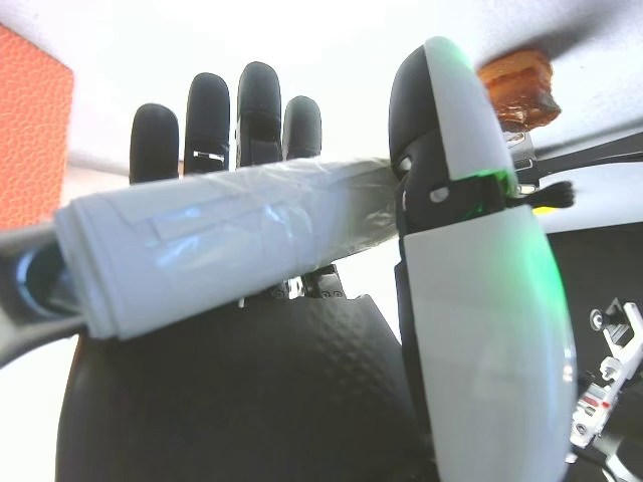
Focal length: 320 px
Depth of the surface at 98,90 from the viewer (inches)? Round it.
8
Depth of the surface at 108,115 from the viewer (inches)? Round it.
9
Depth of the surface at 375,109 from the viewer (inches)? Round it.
9
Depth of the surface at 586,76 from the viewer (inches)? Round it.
7
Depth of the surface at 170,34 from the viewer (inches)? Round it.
6
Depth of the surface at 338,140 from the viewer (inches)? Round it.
11
